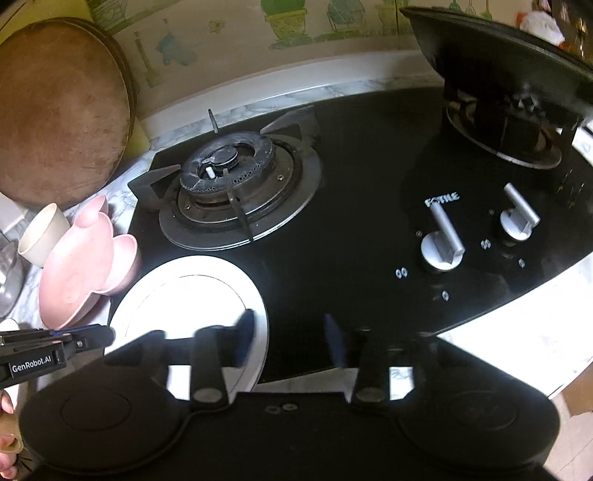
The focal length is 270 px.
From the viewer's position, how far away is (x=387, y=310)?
0.629 feet

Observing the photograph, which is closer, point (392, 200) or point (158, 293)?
point (158, 293)

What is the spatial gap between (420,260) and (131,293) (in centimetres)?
24.2

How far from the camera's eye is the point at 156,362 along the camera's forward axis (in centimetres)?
6.9

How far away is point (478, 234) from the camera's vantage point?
0.209 m

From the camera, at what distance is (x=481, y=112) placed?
280 mm

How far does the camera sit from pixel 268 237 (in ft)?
0.848

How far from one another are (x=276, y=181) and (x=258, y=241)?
75 mm

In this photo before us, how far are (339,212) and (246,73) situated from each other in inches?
15.21

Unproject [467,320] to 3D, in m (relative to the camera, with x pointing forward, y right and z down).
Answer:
(0.171, 0.132, 0.053)

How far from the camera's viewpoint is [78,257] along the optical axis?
0.319 meters

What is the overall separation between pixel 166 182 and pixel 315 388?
279mm

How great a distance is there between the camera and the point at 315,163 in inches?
12.01

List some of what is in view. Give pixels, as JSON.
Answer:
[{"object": "black wok", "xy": [500, 63]}, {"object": "round brown board", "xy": [56, 118]}]

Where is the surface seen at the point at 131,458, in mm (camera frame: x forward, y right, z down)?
(32, -28, 37)

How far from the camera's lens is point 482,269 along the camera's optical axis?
0.620 feet

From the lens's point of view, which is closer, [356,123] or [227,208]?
[227,208]

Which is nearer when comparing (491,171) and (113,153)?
(491,171)
